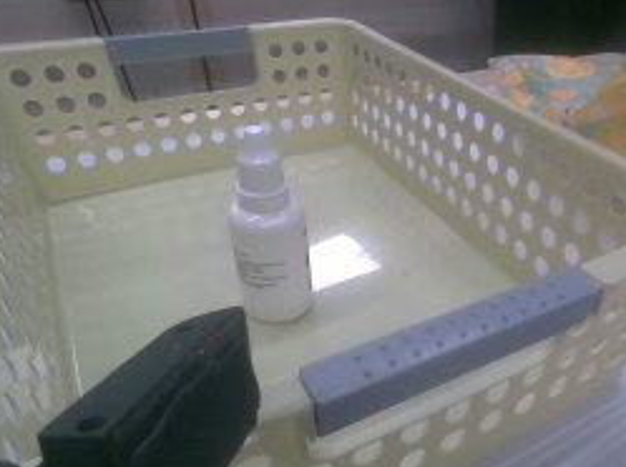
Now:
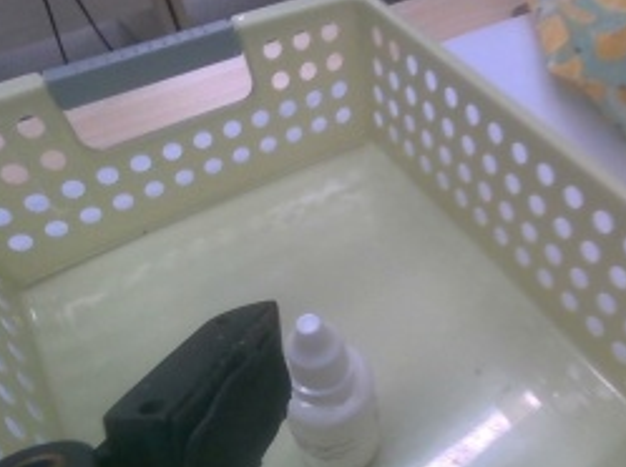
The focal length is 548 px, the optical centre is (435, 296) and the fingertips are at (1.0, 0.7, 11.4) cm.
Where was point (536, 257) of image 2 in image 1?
[473, 199]
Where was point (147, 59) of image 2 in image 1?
[184, 39]
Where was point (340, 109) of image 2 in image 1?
[325, 111]
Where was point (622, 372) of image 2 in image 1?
[516, 265]
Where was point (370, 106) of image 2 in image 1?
[349, 110]
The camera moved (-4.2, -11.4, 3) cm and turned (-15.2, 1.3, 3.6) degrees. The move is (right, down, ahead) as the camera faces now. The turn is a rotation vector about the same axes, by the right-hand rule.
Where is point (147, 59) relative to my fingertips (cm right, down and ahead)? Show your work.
Match in image 1: (184, 39)
Lens distortion: small
Without the rotation = (184, 39) rotated by (15.2, -1.3, -3.6) degrees = (97, -152)
Parallax in y = -152 - 59 = -211 px
Pixels from centre = -152 - 296 = -448 px
Depth = (focal length * move down - pixels from centre * move ahead) / parallax = (548 * (-11.4) - (-448) * 3) / (-211) = (-6247.2 - (-1344)) / (-211) = -4903.2 / (-211) = 23.2 cm
Right of the camera ≈ -12.3 cm
Down from the camera ≈ -10.2 cm
From the fingertips = (right, down, depth) - fingertips = (-12.3, -10.2, 23.2) - (1.0, 0.7, 11.4) = (-13.3, -10.9, 11.8) cm
Between the fingers? no
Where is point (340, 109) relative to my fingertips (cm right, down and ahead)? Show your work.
Match in image 1: (325, 111)
Lens distortion: small
Without the rotation = (325, 111) rotated by (15.2, -1.3, -3.6) degrees = (278, -64)
Parallax in y = -64 - 109 = -173 px
Pixels from centre = -64 - 296 = -360 px
Depth = (focal length * move down - pixels from centre * move ahead) / parallax = (548 * (-11.4) - (-360) * 3) / (-173) = (-6247.2 - (-1080)) / (-173) = -5167.2 / (-173) = 29.9 cm
Right of the camera = (x - centre x) * depth / focal length = (340 - 435) * 29.9 / 548 = -5.2 cm
Down from the camera = (y - centre y) * depth / focal length = (109 - 296) * 29.9 / 548 = -10.2 cm
From the fingertips = (right, down, depth) - fingertips = (-5.2, -10.2, 29.9) - (1.0, 0.7, 11.4) = (-6.2, -10.9, 18.5) cm
Between the fingers? no
